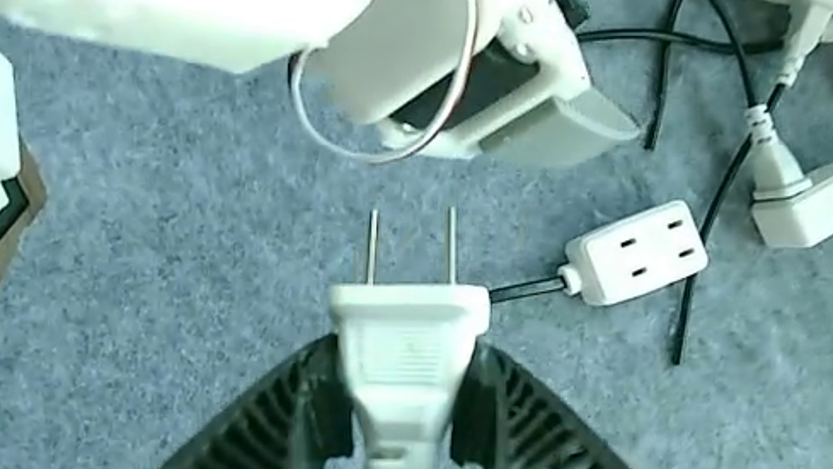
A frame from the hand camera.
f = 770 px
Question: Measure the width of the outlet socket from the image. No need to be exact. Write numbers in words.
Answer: Three centimetres.

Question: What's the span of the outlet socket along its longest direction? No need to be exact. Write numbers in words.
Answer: Six centimetres.

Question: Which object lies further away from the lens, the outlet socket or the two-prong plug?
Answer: The outlet socket.

